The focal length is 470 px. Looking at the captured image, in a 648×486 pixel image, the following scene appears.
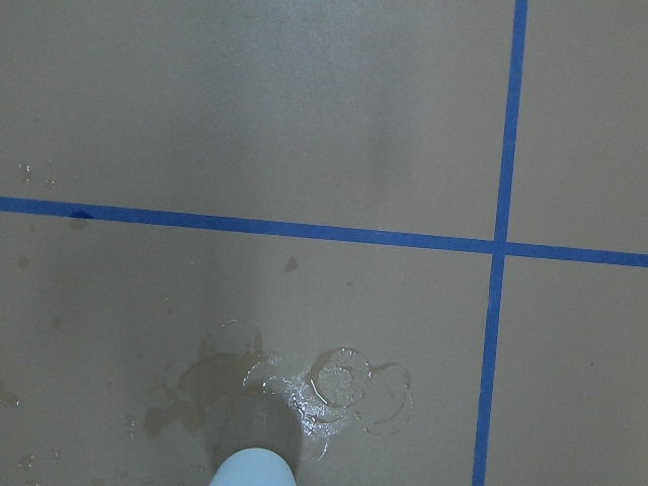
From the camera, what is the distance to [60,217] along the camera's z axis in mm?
323

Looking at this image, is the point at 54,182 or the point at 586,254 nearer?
the point at 54,182

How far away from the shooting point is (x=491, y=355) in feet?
1.158

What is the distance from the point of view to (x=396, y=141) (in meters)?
0.344

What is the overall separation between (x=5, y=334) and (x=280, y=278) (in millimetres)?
193

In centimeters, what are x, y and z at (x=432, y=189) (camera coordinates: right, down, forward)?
(8.1, -3.8, 34.7)

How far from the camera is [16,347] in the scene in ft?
1.057

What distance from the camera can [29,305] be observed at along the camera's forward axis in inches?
12.70

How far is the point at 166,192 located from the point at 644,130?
1.197ft

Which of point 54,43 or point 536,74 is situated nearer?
point 54,43

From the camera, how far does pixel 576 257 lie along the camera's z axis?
1.174 feet

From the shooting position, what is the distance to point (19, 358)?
12.69 inches

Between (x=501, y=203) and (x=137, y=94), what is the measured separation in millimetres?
276

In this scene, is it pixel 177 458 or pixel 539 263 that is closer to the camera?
pixel 177 458

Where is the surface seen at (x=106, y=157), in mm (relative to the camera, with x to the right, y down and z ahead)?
(-152, -58, 326)

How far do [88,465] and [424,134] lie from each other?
1.109 ft

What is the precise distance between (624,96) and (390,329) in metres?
0.255

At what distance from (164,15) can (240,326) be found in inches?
8.90

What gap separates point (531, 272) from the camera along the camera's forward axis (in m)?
0.355

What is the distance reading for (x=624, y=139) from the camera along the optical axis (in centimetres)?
36.0

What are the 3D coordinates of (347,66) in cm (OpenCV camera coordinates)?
(1.7, -12.7, 34.0)
